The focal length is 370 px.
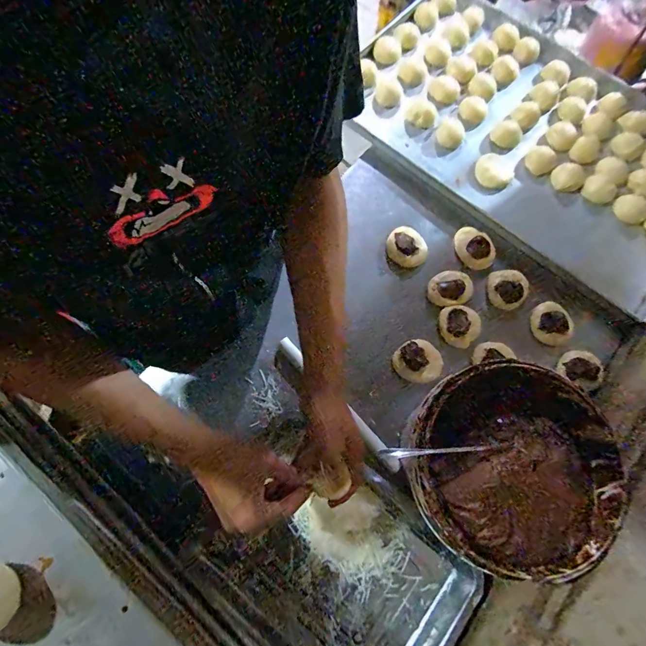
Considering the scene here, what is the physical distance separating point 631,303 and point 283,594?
2.392ft

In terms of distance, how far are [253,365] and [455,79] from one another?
70.0 cm

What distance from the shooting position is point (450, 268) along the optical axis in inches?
25.31

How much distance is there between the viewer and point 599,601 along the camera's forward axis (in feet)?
1.174

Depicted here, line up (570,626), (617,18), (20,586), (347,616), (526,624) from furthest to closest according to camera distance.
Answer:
(617,18) > (347,616) > (526,624) > (570,626) > (20,586)

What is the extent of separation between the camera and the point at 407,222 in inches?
26.35

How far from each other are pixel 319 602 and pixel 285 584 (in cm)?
5.1

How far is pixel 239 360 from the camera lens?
1.912 ft

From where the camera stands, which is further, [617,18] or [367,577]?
[617,18]

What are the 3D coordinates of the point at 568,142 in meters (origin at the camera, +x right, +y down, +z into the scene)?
(0.487, -0.359, 0.738)

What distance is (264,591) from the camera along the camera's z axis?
492 millimetres

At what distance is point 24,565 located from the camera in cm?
31.1

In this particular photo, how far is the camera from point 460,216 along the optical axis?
0.674 meters

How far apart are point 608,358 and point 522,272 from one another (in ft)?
0.605

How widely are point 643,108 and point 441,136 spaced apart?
41.8 cm

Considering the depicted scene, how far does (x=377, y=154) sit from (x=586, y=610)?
2.316 ft

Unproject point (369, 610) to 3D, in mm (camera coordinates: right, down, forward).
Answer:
(63, 386, 499)

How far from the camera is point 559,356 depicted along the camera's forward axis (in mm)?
588

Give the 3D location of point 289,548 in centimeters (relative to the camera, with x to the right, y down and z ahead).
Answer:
(-4.7, 31.0, 51.2)

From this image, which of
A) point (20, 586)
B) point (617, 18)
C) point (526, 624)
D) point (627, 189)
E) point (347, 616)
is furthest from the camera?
point (617, 18)

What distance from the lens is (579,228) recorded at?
69.4cm

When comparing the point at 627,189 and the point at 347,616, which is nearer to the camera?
the point at 347,616

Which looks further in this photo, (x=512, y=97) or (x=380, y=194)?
(x=512, y=97)
